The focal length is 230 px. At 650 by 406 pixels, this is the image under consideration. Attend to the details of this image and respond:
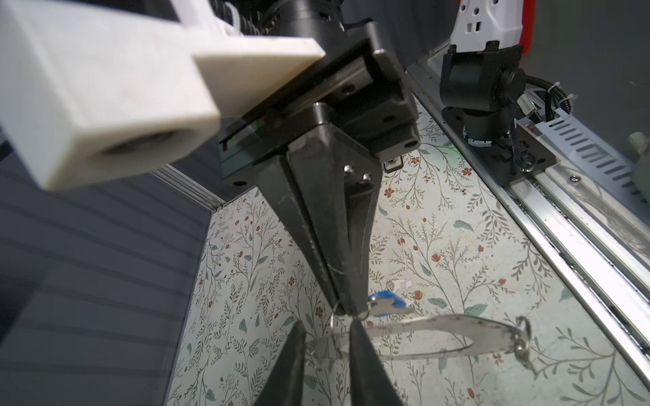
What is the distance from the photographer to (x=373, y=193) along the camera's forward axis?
0.428 ft

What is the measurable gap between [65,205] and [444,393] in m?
0.760

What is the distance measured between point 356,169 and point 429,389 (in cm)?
28.5

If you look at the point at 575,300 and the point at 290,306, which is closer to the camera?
the point at 575,300

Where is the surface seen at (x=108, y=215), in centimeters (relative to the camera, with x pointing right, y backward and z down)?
(-52.5, -55.2, 2.8)

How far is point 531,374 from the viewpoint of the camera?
230 millimetres

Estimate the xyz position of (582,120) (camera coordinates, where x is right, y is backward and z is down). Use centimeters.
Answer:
(36.0, -31.8, -10.8)

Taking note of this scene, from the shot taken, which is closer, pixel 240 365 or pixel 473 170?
pixel 473 170

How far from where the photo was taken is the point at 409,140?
0.396 feet

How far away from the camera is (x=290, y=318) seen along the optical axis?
16.24 inches

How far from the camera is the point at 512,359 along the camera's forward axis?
242mm

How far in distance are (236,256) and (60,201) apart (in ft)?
1.233

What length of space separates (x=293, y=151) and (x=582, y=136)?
0.423m

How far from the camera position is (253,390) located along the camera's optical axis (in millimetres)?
383

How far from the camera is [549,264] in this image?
26.6cm

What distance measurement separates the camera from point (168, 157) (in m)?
0.059

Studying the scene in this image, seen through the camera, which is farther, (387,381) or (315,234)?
(315,234)

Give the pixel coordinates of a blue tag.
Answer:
(385,303)

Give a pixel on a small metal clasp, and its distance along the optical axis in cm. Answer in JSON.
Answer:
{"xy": [524, 339], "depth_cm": 23.5}
